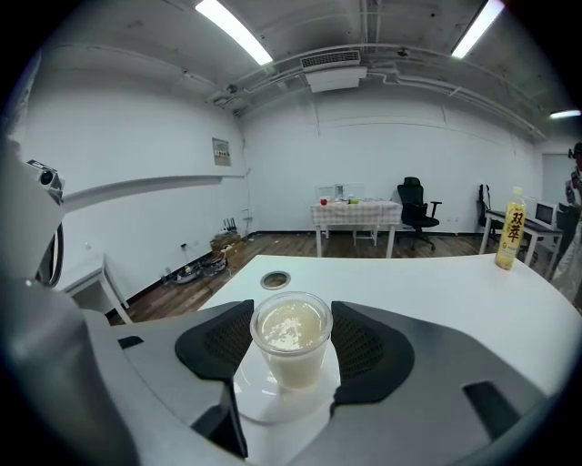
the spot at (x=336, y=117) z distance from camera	1.98m
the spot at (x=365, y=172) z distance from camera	2.16m
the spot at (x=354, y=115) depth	1.87m
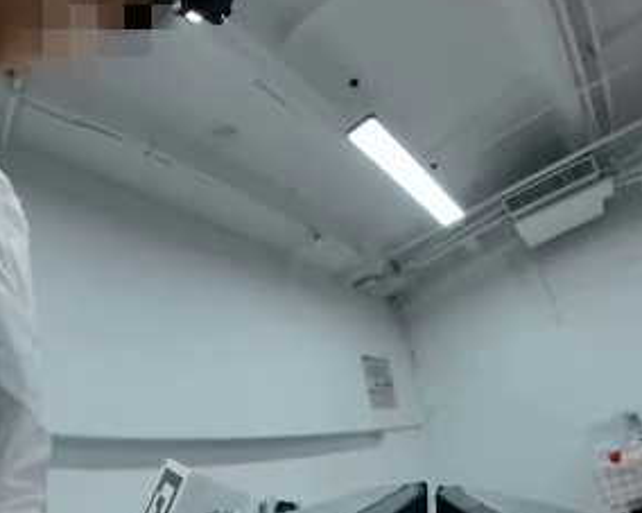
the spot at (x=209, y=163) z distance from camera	2.40m
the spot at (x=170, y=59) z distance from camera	1.93m
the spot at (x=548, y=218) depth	2.58m
